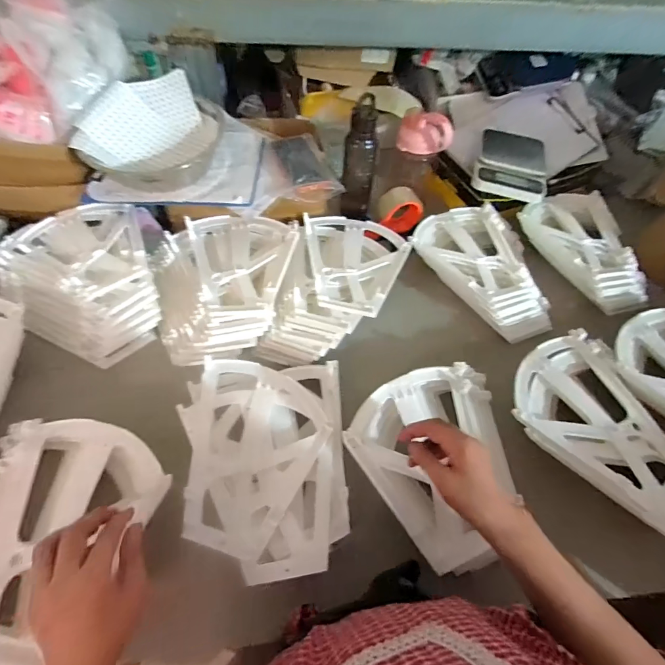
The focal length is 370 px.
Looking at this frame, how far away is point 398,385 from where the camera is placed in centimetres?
57.5

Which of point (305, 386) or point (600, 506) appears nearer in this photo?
point (305, 386)

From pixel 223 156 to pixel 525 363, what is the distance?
66.9 cm

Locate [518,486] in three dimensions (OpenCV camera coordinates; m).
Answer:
(0.482, 0.399, 0.955)

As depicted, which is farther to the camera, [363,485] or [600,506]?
[600,506]

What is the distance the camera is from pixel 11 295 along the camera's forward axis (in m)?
0.66

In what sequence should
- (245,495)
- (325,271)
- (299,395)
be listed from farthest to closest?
(325,271), (299,395), (245,495)

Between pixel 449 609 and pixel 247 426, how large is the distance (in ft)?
1.07

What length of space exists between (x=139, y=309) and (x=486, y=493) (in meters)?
0.59

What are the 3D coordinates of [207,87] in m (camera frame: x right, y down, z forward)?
(-0.278, -0.545, 0.828)

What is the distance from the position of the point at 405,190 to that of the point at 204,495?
0.69 meters

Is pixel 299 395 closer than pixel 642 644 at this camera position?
No

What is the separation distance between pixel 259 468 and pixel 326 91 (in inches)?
36.76

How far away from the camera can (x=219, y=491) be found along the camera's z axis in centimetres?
48.5

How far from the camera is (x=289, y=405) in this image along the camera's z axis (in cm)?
55.5

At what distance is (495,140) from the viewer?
0.82m

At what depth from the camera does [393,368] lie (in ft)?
2.44

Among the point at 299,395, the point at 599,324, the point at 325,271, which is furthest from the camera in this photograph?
the point at 599,324

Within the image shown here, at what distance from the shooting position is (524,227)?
778 mm

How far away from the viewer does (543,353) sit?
60.8cm

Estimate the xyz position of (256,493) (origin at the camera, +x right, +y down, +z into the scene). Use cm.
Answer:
(-9.9, 21.2, 48.7)

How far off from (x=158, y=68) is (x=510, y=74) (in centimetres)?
80.8

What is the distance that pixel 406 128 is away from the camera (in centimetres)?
77.9
